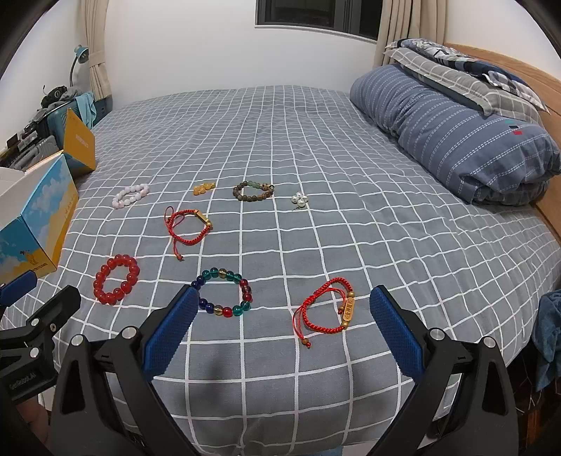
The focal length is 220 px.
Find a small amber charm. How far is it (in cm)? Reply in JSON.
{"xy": [202, 188], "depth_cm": 33.8}
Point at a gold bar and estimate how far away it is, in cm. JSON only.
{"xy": [202, 219], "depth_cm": 27.6}
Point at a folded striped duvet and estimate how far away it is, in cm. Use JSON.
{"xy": [455, 136], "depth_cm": 34.4}
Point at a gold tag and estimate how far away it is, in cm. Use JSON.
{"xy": [349, 309], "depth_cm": 19.8}
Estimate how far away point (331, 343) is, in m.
0.17
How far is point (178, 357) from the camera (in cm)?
14.9
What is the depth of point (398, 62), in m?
0.59
